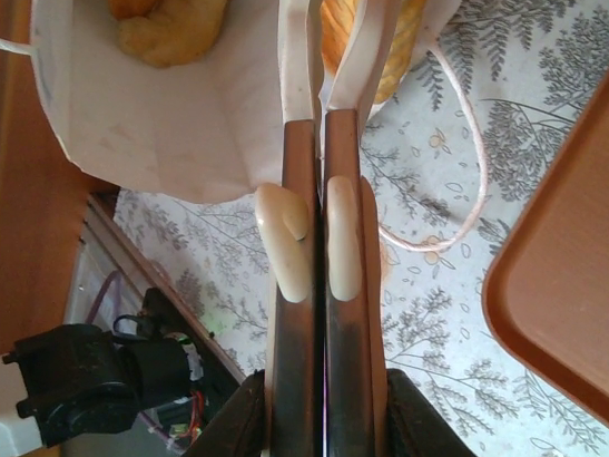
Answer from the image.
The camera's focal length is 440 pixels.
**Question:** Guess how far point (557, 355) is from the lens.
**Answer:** about 21.5 cm

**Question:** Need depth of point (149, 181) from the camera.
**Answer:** about 26.5 cm

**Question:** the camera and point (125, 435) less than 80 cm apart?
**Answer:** yes

